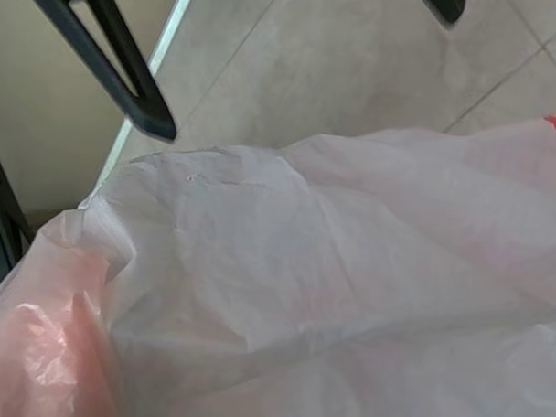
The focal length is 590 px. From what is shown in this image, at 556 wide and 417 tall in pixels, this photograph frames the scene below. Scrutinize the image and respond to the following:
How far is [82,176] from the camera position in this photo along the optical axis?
115.5 cm

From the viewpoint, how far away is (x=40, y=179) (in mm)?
1113

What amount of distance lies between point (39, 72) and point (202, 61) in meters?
0.238

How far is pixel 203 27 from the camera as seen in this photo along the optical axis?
92.6 cm

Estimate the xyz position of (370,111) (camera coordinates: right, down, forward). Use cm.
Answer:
(11.5, -11.9, 71.9)

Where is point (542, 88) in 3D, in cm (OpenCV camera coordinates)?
(26.3, -12.0, 56.0)

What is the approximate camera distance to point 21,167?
3.488 ft

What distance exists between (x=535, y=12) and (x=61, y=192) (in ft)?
3.008

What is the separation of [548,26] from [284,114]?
0.376m

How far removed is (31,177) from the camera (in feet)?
3.588

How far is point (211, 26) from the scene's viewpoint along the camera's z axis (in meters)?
0.913

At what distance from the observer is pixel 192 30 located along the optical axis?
94.4 centimetres

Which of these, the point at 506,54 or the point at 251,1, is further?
the point at 251,1

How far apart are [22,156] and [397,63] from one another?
0.672 m

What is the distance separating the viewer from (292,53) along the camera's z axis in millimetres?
804

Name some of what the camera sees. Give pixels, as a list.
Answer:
- film (305, 316)
